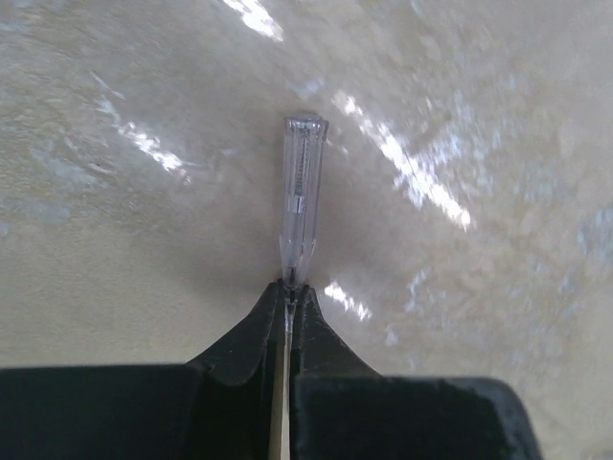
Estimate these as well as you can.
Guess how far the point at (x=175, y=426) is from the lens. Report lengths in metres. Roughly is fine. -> 0.03 metres
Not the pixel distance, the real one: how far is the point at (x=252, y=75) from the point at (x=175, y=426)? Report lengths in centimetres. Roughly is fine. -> 11 centimetres
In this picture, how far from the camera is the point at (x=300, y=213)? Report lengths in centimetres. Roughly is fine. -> 14 centimetres
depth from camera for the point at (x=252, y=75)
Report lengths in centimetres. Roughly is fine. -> 12 centimetres
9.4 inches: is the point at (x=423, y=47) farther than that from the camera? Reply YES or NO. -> NO
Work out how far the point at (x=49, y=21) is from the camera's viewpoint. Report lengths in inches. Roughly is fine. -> 4 inches
